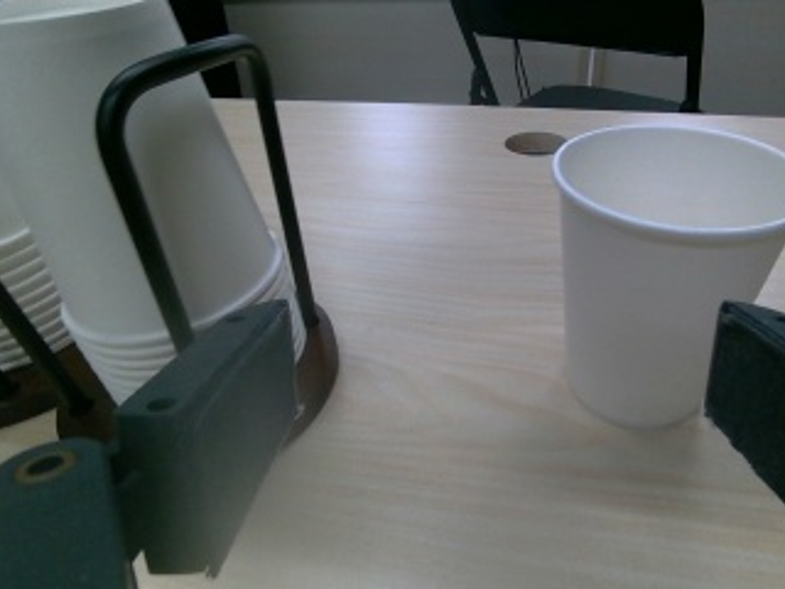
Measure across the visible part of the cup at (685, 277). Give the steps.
Real size ≈ 10.3 cm
Endpoints: (685, 128), (685, 418)
Apparent size = 418 - 128 = 290 px
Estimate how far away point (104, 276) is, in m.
0.157
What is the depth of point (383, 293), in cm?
27.0
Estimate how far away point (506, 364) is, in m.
0.226
